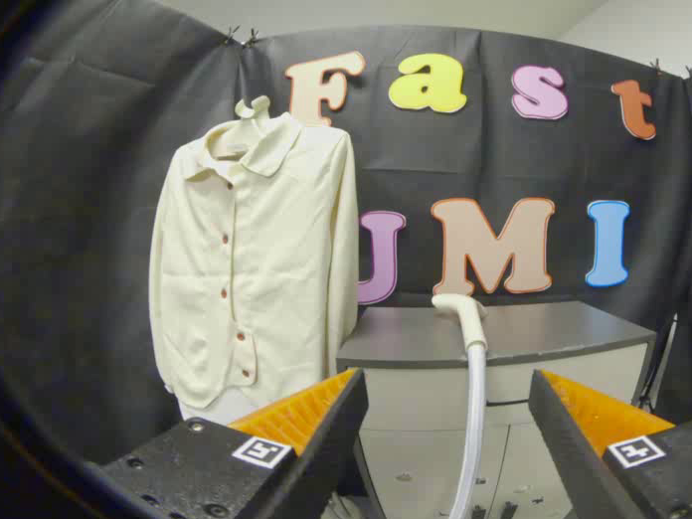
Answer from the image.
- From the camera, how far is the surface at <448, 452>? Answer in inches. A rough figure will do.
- Estimated at 17 inches.
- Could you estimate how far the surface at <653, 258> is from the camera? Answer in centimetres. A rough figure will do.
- Roughly 65 centimetres.
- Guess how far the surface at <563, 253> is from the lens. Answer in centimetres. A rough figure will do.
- Estimated at 75 centimetres.
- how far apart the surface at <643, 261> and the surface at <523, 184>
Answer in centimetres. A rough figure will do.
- About 50 centimetres apart.
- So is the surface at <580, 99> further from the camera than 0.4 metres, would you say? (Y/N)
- Y.
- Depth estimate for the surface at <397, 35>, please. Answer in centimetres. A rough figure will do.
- Roughly 85 centimetres.
